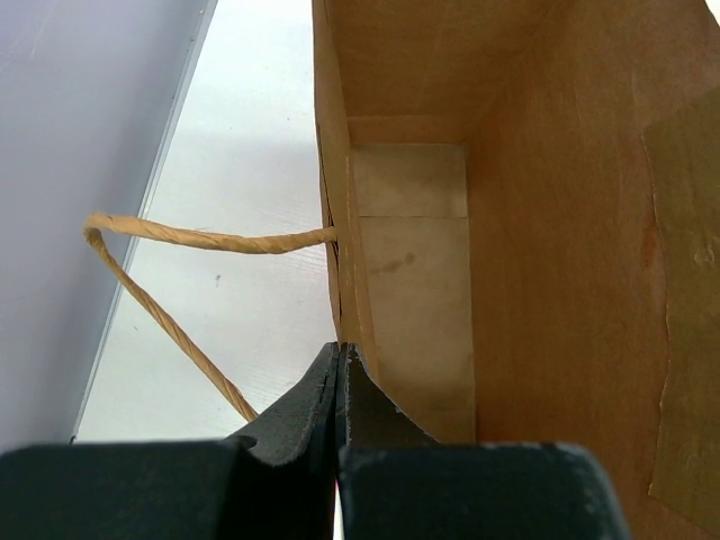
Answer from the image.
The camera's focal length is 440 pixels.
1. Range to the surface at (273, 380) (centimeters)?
around 38.8 centimeters
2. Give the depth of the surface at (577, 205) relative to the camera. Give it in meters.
around 0.230 meters
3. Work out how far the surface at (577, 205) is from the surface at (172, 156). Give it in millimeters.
around 349 millimeters
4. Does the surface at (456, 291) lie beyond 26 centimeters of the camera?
yes
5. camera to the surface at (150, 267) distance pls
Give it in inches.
around 15.6 inches
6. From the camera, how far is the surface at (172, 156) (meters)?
around 0.406 meters
